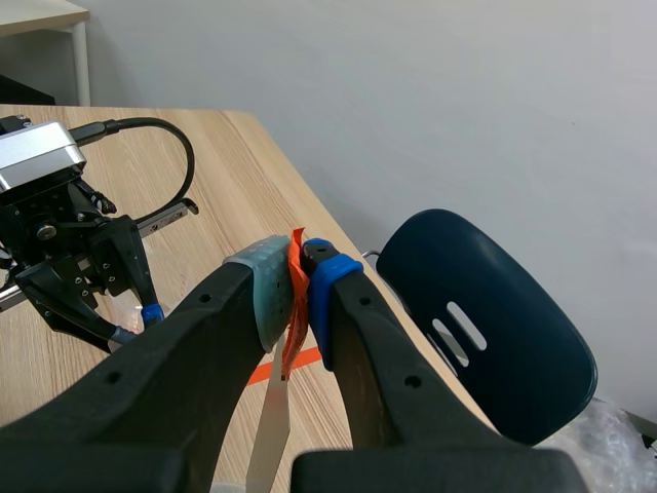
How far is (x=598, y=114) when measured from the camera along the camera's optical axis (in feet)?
3.13

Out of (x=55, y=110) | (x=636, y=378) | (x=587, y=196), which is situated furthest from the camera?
(x=636, y=378)

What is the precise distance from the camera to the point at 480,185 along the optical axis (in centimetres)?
115.1

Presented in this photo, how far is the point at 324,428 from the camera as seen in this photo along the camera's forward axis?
0.48 m

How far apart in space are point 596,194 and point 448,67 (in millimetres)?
526

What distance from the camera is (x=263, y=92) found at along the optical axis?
1182 millimetres

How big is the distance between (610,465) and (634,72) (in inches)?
52.18

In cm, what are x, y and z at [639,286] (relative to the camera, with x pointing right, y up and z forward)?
(91.3, -12.5, 119.0)

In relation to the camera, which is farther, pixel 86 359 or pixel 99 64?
pixel 99 64

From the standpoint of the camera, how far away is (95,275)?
0.29 meters

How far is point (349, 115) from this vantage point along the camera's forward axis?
1153 mm

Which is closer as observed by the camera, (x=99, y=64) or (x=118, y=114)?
(x=118, y=114)

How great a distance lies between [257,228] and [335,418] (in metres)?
0.35

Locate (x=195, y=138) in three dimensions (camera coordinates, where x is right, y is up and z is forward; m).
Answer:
(-0.295, 0.224, 0.846)

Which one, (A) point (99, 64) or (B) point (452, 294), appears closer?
(B) point (452, 294)

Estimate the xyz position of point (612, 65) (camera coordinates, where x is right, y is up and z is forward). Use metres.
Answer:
(0.623, 0.402, 0.889)

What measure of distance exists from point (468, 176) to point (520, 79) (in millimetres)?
282

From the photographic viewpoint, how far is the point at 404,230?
0.83 meters

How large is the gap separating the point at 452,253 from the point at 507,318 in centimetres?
15.5

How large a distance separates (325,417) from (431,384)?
46.3 centimetres

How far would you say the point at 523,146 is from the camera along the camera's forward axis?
3.449 ft

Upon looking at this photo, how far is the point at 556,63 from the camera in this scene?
92.1cm

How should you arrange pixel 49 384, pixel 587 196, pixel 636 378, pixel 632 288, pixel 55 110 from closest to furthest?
pixel 49 384 < pixel 55 110 < pixel 587 196 < pixel 632 288 < pixel 636 378
